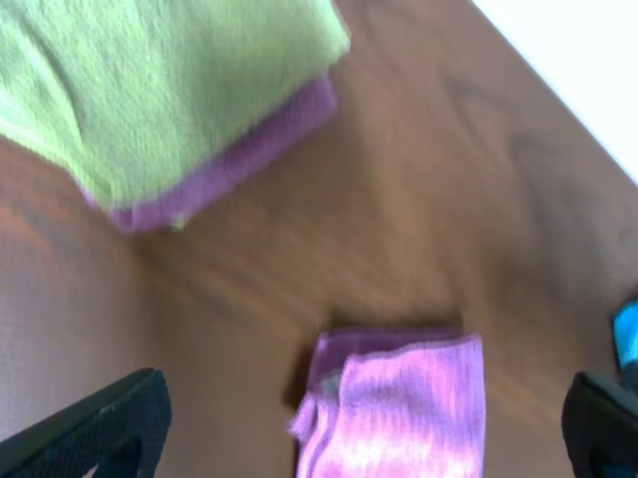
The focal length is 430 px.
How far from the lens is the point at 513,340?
38.8 centimetres

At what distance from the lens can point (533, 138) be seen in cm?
43.1

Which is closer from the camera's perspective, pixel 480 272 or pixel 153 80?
pixel 153 80

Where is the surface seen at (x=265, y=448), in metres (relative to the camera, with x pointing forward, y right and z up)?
(0.261, -0.032, -0.125)

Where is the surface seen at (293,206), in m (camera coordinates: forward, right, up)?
(0.284, -0.016, 0.021)

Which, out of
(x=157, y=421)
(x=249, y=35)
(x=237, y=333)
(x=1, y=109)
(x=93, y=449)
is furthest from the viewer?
(x=237, y=333)

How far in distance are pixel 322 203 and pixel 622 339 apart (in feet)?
1.435

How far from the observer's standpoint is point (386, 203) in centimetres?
32.3

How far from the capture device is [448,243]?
35.3 cm

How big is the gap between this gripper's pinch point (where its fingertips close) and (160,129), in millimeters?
135

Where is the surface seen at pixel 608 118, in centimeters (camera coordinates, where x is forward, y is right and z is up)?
(48.4, 34.8, 14.5)

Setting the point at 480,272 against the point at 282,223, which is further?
the point at 480,272

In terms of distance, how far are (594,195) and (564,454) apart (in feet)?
0.970

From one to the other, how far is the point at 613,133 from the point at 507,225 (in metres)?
0.243

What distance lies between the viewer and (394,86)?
0.337 m

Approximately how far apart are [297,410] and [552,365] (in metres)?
0.290

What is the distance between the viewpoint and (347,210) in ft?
1.000

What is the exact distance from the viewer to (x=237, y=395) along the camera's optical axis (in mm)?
256

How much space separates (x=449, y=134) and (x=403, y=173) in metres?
0.068

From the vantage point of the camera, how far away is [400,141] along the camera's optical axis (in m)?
0.335

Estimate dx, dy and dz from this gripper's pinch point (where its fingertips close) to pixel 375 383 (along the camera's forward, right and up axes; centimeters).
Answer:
(15.6, 2.5, -5.1)

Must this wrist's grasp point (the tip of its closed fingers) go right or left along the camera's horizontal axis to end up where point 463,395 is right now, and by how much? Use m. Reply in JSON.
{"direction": "right", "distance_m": 0.090}

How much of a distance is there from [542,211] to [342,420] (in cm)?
32.2

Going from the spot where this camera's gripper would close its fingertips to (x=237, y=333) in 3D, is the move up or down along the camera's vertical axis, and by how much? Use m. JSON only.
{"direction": "down", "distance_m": 0.022}

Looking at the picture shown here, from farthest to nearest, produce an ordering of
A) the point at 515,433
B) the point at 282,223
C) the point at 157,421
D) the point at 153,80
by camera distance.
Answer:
the point at 515,433
the point at 282,223
the point at 153,80
the point at 157,421

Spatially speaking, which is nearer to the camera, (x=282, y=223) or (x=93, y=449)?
(x=93, y=449)

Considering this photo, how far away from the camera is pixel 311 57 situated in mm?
217
